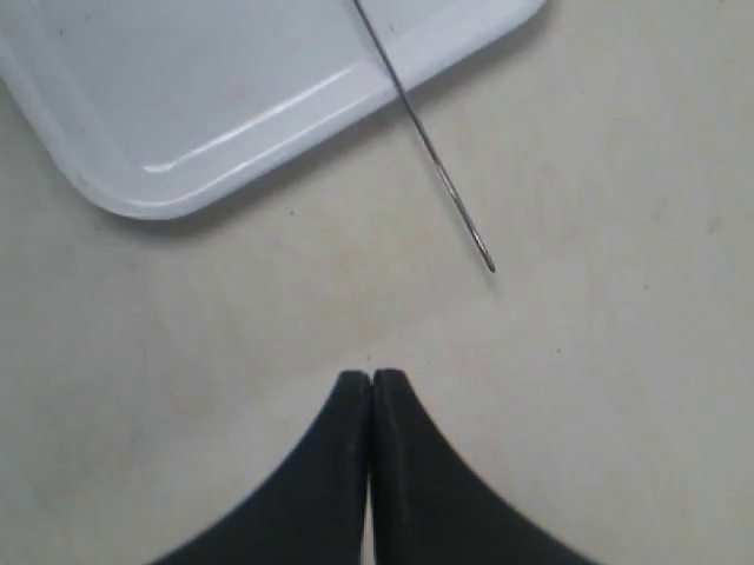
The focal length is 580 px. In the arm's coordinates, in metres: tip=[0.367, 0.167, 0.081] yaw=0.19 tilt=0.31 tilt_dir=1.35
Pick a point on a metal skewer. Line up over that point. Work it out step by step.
Metal skewer: at (467, 218)
Where the gripper would land: (335, 324)
Gap right in the picture ≈ 0.051 m
Gap up in the picture ≈ 0.041 m
Picture right, in the arm's axes = (cos(yaw), sin(yaw)) = (cos(0.19), sin(0.19)) = (0.982, 0.189)
Picture up, in the arm's axes = (-sin(yaw), cos(yaw)) = (-0.189, 0.982)
Move = gap right × picture right + gap up × picture up = 0.051 × (0.982, 0.189) + 0.041 × (-0.189, 0.982) = (0.042, 0.050) m
Goal = tip + move = (0.367, 0.167) + (0.042, 0.050) = (0.409, 0.217) m
Length of the move = √(0.042² + 0.050²) = 0.065 m
Lined up before the move (within 0.02 m)? 0.065 ≥ 0.02, so no
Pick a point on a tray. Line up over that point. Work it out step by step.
Tray: at (163, 102)
Where the gripper would land: (335, 324)
Gap right in the picture ≈ -0.061 m
Gap up in the picture ≈ 0.078 m
Picture right, in the arm's axes = (cos(yaw), sin(yaw)) = (cos(0.19), sin(0.19)) = (0.982, 0.189)
Picture up, in the arm's axes = (-sin(yaw), cos(yaw)) = (-0.189, 0.982)
Move = gap right × picture right + gap up × picture up = -0.061 × (0.982, 0.189) + 0.078 × (-0.189, 0.982) = (-0.075, 0.065) m
Goal = tip + move = (0.367, 0.167) + (-0.075, 0.065) = (0.292, 0.232) m
Length of the move = √((-0.075)² + 0.065²) = 0.099 m
Lined up before the move (within 0.02 m)? 0.099 ≥ 0.02, so no
